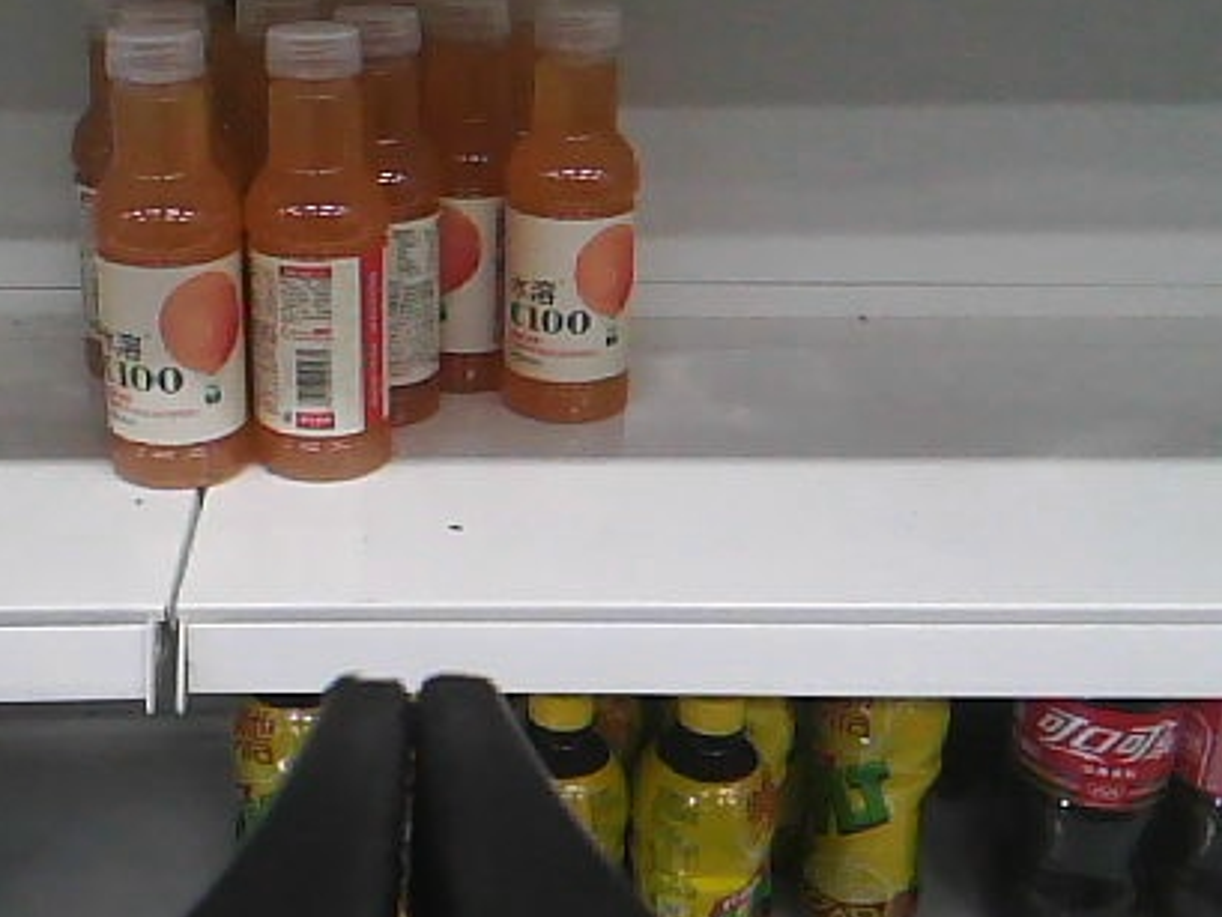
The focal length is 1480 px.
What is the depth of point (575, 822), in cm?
9.4
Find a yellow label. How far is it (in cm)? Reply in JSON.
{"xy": [876, 745], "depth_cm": 76.3}
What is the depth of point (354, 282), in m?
0.642
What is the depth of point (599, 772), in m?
0.696
